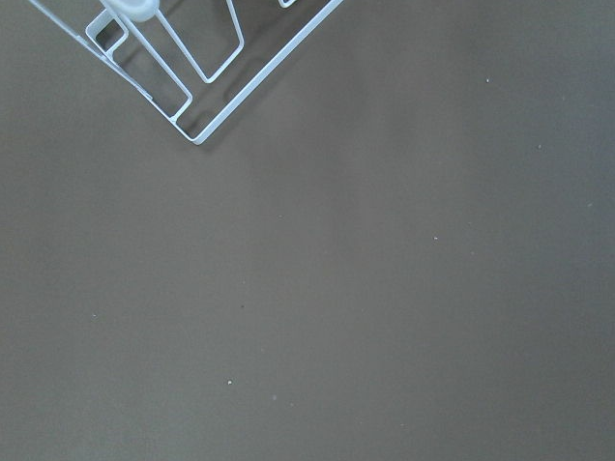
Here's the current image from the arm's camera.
Estimate how far from the lens pixel (61,384) is. Report lengths in cm. Digits only.
Answer:
36.8
How far back from the lens is pixel (366,39), in cm? Digits only.
Answer:
36.3
In this picture, how far from the camera is pixel (499,47), in cm? Digits only.
Answer:
35.7
dist pixel (606,432) to pixel (366,39), in cm? Digits only.
Answer:
36.0
How far is pixel (516,171) away from pixel (412,238), in cm? Digits only.
Answer:
9.7
depth from camera for pixel (449,160)
Report lengths in cm. Digits only.
Answer:
35.6
